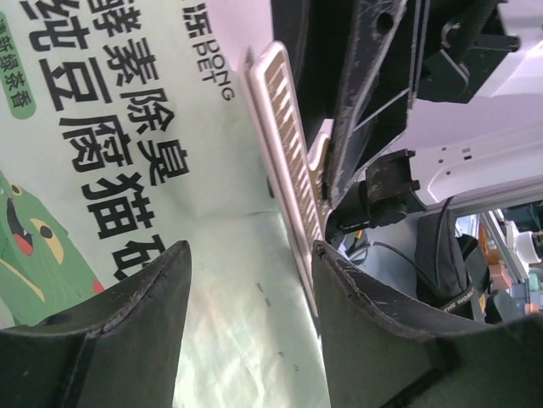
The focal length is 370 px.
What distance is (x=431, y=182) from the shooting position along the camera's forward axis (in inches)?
18.28

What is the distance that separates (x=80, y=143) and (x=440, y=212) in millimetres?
757

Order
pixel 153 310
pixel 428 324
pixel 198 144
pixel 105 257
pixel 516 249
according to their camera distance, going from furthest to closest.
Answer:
pixel 516 249, pixel 198 144, pixel 105 257, pixel 153 310, pixel 428 324

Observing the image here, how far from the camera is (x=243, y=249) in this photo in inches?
7.02

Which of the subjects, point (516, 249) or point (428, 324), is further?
point (516, 249)

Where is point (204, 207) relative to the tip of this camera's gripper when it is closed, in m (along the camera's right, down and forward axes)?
(-0.025, -0.017, 0.028)

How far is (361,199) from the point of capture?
1.758ft

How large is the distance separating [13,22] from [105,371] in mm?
173

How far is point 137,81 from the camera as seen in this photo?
0.173 meters

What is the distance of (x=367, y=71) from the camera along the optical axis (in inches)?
6.26

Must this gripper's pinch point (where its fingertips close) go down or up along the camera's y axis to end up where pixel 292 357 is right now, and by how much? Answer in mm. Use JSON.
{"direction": "down", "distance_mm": 55}

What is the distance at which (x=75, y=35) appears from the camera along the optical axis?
16.7cm

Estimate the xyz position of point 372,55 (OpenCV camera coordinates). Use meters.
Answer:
(0.044, -0.064, 0.159)

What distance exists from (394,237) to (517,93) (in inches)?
17.96

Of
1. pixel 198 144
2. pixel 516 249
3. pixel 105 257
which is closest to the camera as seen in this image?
pixel 105 257

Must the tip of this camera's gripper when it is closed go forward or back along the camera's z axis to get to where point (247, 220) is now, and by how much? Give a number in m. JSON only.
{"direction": "forward", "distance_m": 0.033}

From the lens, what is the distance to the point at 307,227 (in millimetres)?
143

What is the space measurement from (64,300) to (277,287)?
10.5 cm

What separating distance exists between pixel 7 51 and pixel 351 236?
53.2 cm

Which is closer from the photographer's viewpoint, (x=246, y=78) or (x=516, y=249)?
(x=246, y=78)

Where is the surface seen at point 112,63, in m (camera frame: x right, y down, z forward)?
(-0.076, -0.067, 0.170)

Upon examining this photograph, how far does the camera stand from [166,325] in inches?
4.07

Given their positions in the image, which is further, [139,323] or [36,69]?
[36,69]

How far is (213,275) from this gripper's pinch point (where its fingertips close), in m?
0.033

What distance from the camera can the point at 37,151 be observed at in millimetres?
158

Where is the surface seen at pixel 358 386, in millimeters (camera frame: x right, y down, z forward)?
(20, 41, 83)

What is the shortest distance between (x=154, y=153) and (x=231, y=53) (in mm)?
66
